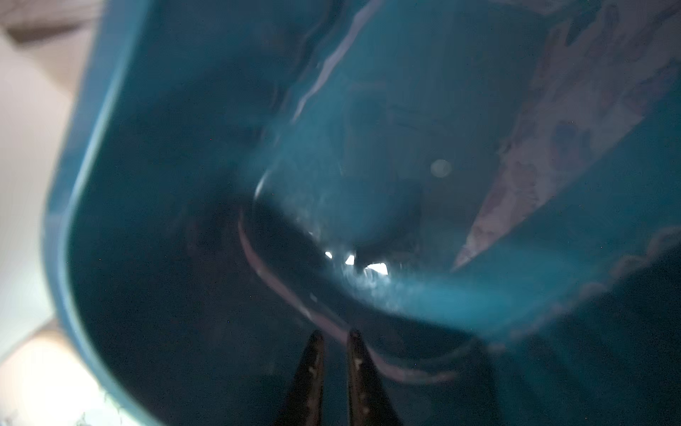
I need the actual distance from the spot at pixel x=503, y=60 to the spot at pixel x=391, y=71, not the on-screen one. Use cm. Estimated: 3.8 cm.
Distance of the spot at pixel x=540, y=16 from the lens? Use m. The camera is 0.075 m from the spot at pixel x=540, y=16.
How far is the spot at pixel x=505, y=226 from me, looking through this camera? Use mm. I'd estimate 103 mm.
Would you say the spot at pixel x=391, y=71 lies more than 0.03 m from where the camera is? Yes
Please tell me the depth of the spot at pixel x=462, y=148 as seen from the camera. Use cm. Roughly 9.2 cm from the viewpoint.
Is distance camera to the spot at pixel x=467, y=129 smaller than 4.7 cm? No
